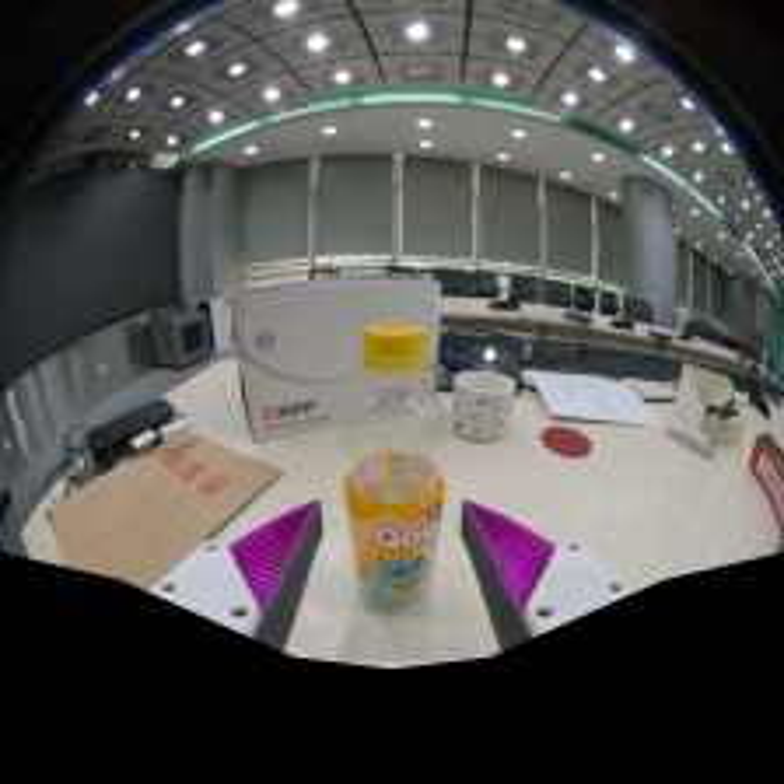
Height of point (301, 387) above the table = 8.0 cm
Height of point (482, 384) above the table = 6.1 cm
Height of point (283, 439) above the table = 0.0 cm
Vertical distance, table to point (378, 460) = 15.2 cm
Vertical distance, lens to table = 24.1 cm
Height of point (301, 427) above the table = 1.6 cm
